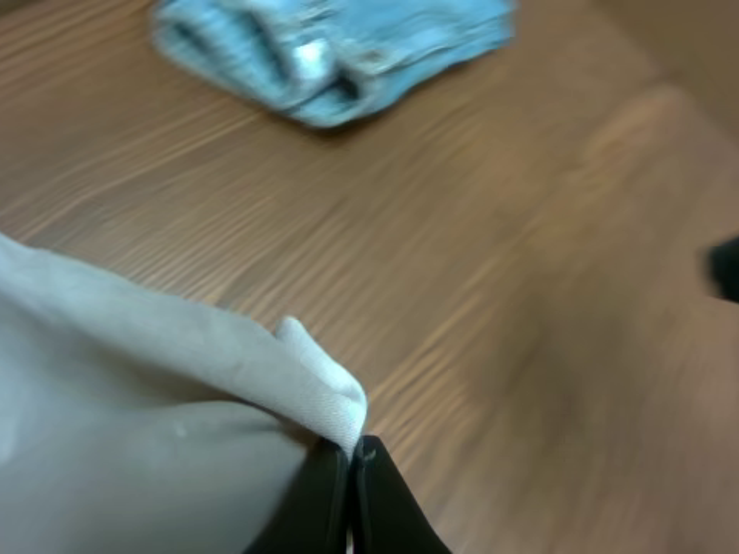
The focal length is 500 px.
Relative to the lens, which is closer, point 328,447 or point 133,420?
point 328,447

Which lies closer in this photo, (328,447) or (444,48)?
(328,447)

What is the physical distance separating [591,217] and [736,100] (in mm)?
323

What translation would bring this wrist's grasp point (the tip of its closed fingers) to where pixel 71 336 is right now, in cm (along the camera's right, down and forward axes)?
(-14.6, -0.4, 15.1)

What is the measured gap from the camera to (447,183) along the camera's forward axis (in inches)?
17.42

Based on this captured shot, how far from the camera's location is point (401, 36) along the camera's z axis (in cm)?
41.0

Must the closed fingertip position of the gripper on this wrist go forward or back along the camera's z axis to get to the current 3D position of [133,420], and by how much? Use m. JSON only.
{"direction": "forward", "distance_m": 0.164}

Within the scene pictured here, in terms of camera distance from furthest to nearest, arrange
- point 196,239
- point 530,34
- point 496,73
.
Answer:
point 530,34
point 496,73
point 196,239

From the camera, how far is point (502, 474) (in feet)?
1.176

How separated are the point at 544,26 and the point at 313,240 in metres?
0.425

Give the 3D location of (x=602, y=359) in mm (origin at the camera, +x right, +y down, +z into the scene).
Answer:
(199, 70, 434)

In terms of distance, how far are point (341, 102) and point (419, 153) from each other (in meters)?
0.091

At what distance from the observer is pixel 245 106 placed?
15.42 inches

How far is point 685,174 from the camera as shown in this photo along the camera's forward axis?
0.585 metres

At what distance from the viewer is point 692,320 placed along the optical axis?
496mm

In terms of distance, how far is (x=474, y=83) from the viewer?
50.5 centimetres

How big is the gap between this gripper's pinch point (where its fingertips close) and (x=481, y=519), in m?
0.289

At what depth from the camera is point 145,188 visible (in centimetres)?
33.6

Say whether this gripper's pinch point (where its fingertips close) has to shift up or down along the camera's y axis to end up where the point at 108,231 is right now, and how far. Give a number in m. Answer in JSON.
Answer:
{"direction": "up", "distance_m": 0.064}

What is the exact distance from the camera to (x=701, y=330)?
0.496m

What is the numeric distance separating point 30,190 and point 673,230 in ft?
1.919

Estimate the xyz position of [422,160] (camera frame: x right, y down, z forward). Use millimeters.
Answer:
(46, -102, 442)

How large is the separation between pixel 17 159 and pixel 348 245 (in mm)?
228

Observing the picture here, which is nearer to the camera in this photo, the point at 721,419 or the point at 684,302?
the point at 721,419

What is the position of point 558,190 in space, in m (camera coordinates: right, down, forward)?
(0.183, -0.085, 0.493)

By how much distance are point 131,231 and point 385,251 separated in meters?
0.183

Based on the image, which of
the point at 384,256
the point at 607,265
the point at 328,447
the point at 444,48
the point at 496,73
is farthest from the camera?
the point at 496,73
